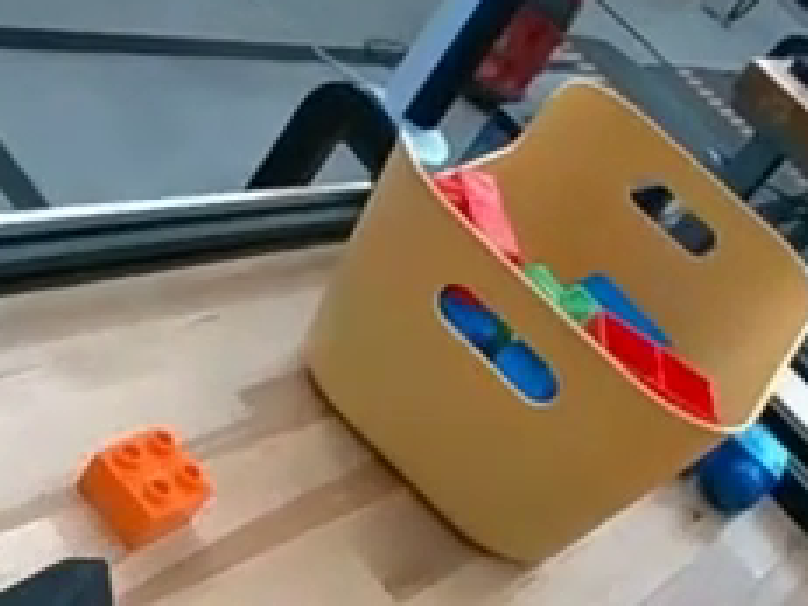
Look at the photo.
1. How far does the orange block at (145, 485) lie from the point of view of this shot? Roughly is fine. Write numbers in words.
Thirty-nine centimetres
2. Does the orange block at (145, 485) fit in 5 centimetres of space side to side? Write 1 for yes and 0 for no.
1
